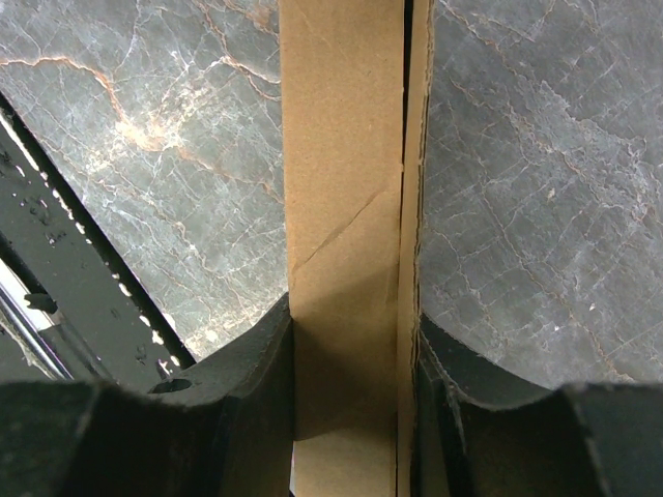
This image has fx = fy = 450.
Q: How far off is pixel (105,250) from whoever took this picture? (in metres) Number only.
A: 0.255
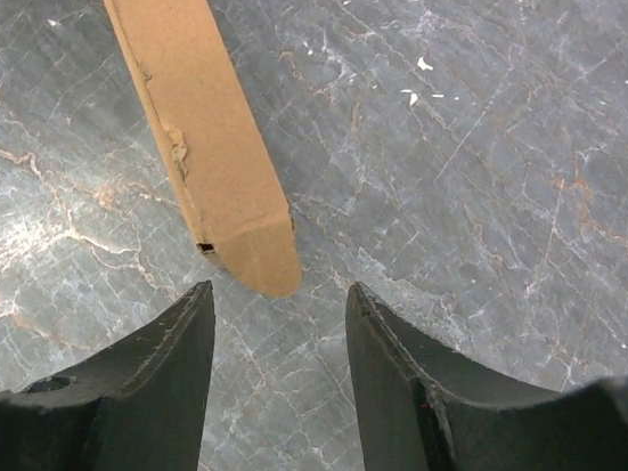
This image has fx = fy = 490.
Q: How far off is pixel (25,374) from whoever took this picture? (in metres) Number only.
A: 0.250
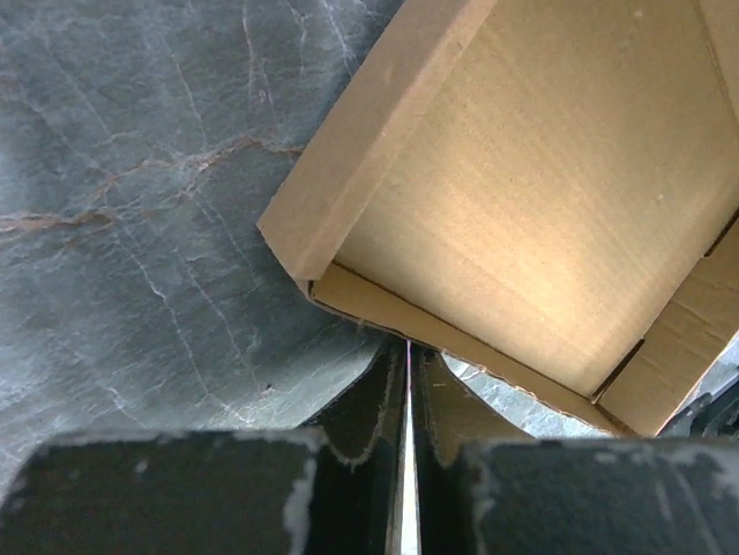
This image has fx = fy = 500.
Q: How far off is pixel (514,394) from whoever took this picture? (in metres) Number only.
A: 0.198
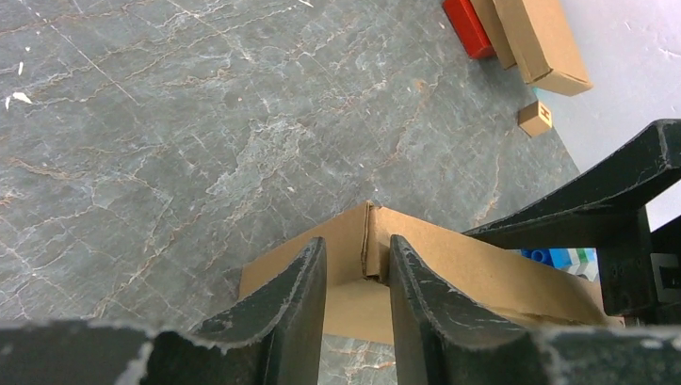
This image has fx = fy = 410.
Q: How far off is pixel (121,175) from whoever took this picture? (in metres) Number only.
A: 0.234
